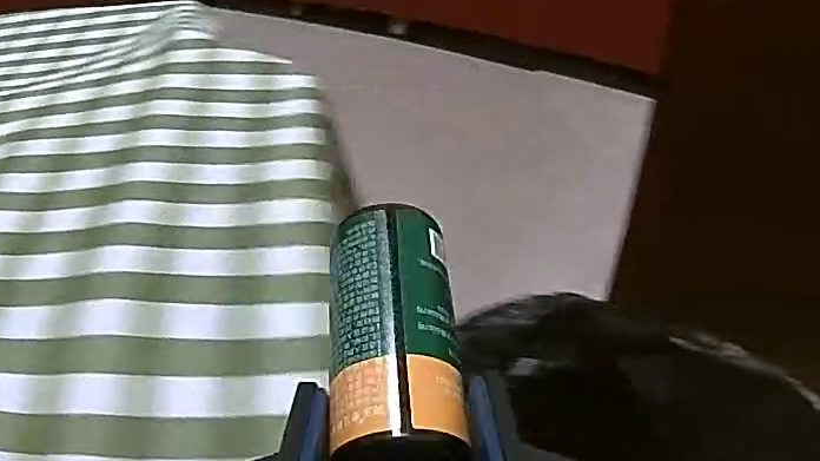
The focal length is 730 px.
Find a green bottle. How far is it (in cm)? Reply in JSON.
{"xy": [397, 343], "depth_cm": 11.7}
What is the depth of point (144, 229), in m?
0.24
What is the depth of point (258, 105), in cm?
32.9
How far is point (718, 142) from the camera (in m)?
0.53
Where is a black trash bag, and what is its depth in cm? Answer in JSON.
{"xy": [680, 412], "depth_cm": 31.3}
